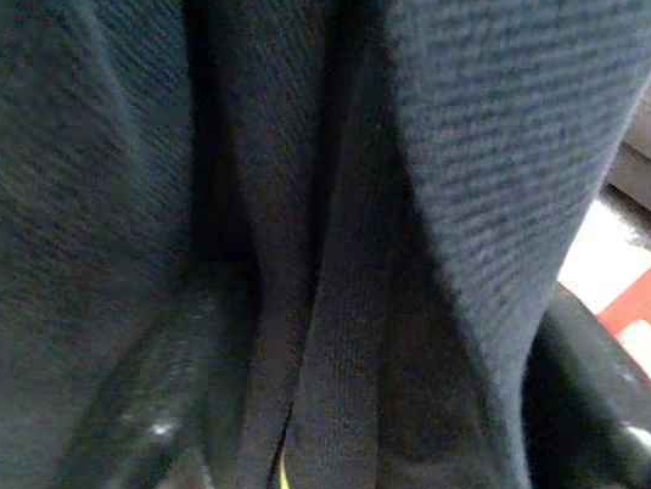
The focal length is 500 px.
Of the spot at pixel (99, 95) and the spot at pixel (370, 419), which has the smaller depth?
[a] the spot at pixel (99, 95) [b] the spot at pixel (370, 419)
[a] the spot at pixel (99, 95)
From the camera, how far is the spot at pixel (297, 76)?
[a] 0.041 m [b] 0.070 m [c] 0.024 m [d] 0.118 m
[b] 0.070 m
The spot at pixel (585, 60) — depth?
[a] 0.052 m [b] 0.032 m
[a] 0.052 m
Next, the distance between the spot at pixel (5, 221) and the spot at pixel (268, 58).
[a] 0.042 m [b] 0.028 m [c] 0.062 m
[a] 0.042 m
how far away is the spot at pixel (5, 221) from the camera in this shot
[a] 0.038 m [b] 0.066 m
[b] 0.066 m
Determine whether the spot at pixel (299, 166) is located at a distance greater than 0.1 m from the camera.
[a] Yes [b] No
[b] No
